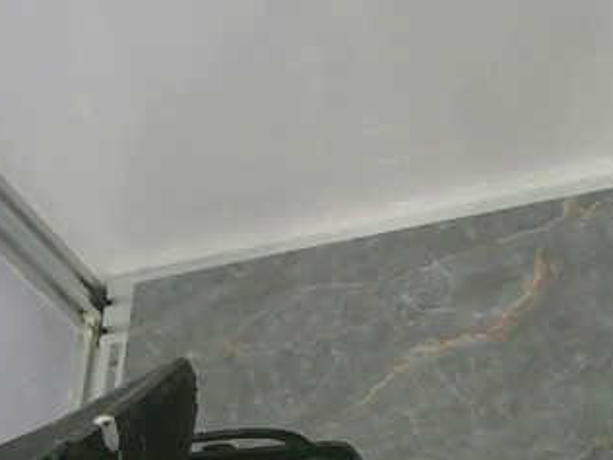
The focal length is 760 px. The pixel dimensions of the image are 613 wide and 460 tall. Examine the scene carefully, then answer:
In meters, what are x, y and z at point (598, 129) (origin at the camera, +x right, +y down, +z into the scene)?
(0.230, -0.080, 0.580)

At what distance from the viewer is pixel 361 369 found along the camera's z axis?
1.830ft

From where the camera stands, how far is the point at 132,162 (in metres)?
0.609

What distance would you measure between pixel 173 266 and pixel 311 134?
0.182 meters

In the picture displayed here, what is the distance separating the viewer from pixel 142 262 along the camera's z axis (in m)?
0.693

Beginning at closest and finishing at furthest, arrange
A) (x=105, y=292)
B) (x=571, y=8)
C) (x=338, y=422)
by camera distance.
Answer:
(x=571, y=8) < (x=338, y=422) < (x=105, y=292)

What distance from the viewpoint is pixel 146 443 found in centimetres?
12.7

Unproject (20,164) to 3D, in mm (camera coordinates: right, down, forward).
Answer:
(-212, -48, 611)

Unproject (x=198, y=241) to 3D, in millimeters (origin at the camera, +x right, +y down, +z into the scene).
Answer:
(-91, 11, 677)

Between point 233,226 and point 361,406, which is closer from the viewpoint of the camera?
point 361,406

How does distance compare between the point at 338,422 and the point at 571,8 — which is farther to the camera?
the point at 338,422

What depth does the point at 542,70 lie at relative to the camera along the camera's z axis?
541 millimetres

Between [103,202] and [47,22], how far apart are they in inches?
6.59

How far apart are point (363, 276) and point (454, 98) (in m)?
0.157

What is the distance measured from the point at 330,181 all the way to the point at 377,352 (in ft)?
0.484

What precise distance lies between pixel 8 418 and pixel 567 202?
0.459 metres

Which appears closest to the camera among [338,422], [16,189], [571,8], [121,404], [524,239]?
[121,404]

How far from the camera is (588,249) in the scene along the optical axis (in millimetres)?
561

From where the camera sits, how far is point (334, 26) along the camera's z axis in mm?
517

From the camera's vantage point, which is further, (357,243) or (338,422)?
(357,243)

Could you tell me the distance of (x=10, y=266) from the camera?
0.636m

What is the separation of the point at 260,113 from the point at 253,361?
18.8 cm

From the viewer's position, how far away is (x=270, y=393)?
571 mm
